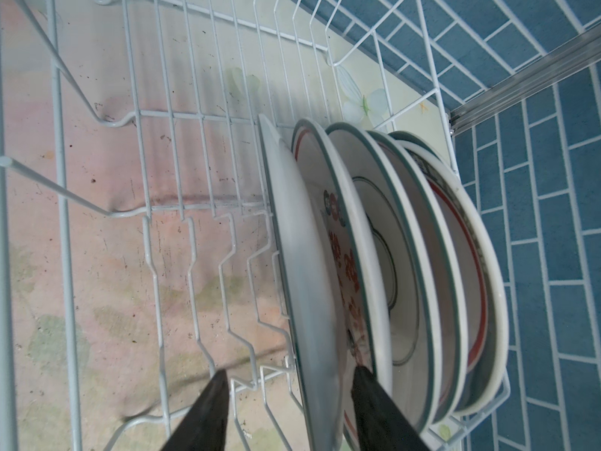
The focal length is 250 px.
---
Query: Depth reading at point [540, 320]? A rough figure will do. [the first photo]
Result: It's roughly 15 inches from the lens.
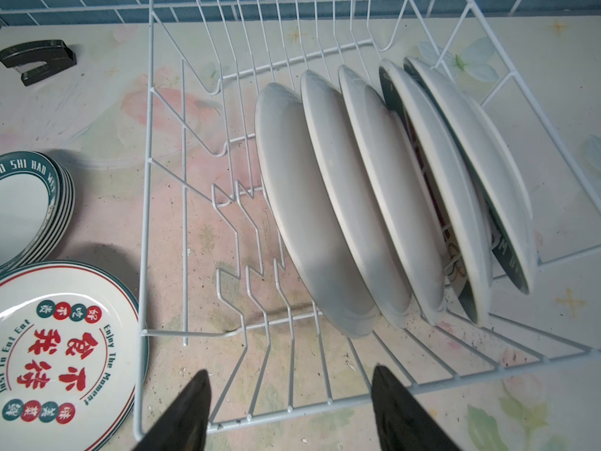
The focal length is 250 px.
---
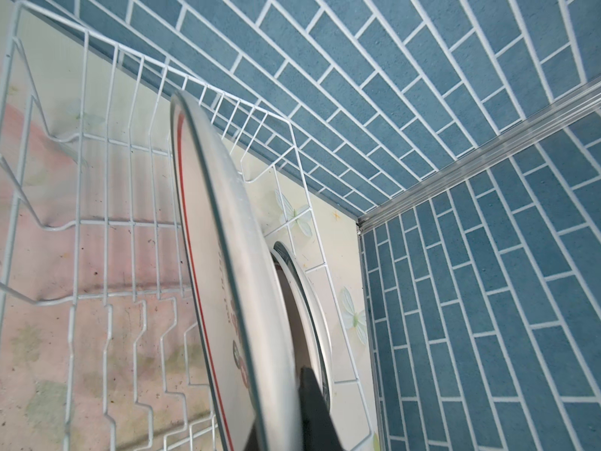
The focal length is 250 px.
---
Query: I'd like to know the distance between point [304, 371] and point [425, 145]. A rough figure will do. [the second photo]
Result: roughly 9 inches
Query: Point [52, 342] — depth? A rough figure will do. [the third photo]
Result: Maybe 9 inches.
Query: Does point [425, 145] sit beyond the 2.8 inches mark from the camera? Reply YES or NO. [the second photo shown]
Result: YES.
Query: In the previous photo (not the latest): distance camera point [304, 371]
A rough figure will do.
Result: Somewhere near 10 inches.
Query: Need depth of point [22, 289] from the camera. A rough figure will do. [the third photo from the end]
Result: Around 7 inches.
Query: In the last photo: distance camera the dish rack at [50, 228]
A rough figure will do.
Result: It's roughly 10 inches from the lens.
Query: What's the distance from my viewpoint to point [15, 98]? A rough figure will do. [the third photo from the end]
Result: Its depth is about 7 inches.
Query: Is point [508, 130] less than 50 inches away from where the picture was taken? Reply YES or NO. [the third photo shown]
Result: YES.
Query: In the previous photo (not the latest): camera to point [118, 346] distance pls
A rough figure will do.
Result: About 11 inches from the camera.
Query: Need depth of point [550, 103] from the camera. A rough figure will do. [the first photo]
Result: It's 18 inches away.
